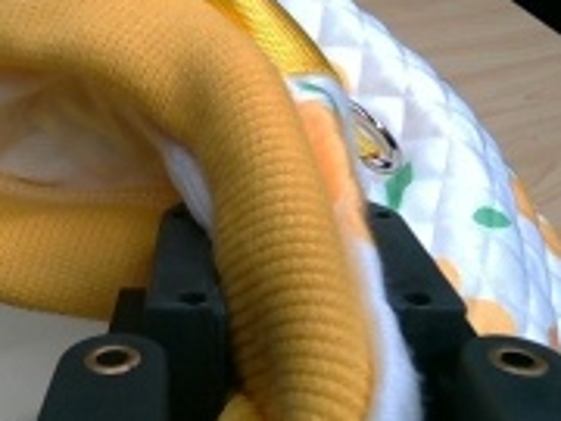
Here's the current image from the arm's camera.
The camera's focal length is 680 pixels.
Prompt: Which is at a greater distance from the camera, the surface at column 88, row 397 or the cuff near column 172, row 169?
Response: The cuff near column 172, row 169.

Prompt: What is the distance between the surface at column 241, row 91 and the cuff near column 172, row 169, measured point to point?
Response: 1.6 centimeters.

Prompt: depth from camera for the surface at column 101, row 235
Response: 10.4 centimeters.

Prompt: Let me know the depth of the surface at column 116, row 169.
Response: 10.7 centimeters.

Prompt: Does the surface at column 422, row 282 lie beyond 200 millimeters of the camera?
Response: No.

